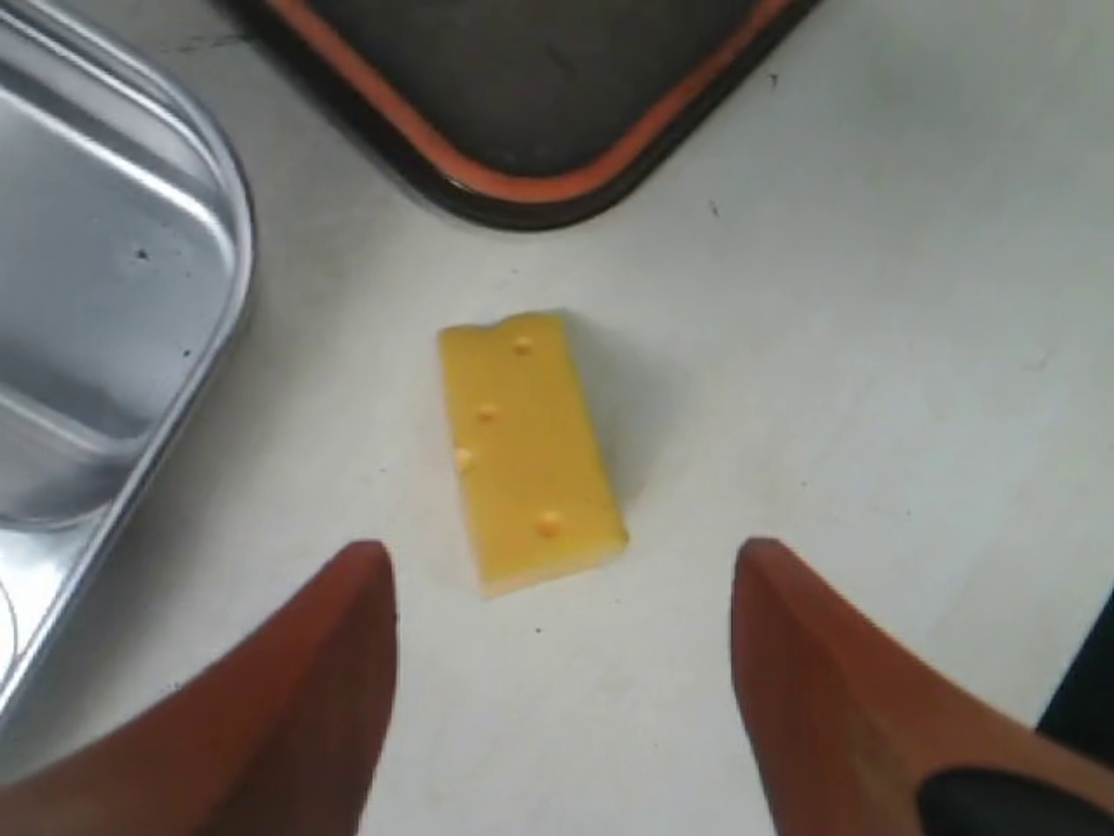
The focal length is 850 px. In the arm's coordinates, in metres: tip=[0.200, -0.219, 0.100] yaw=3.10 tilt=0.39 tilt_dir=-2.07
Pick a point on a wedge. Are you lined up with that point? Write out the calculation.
Wedge: pixel (528, 450)
Going straight down, the gripper lands at: (509, 526)
Offset right in the picture ≈ 0.005 m
Offset up in the picture ≈ 0.015 m
Picture right, in the arm's axes = (cos(yaw), sin(yaw)) = (cos(3.10), sin(3.10)) = (-0.999, 0.042)
Picture up, in the arm's axes = (-sin(yaw), cos(yaw)) = (-0.042, -0.999)
Move = offset right × picture right + offset up × picture up = 0.005 × (-0.999, 0.042) + 0.015 × (-0.042, -0.999) = (-0.006, -0.015) m
Target = tip + move = (0.200, -0.219) + (-0.006, -0.015) = (0.194, -0.234) m
Length of the move = √((-0.006)² + (-0.015)²) = 0.016 m
Lined up (within 0.02 m)? 0.016 < 0.02, so yes
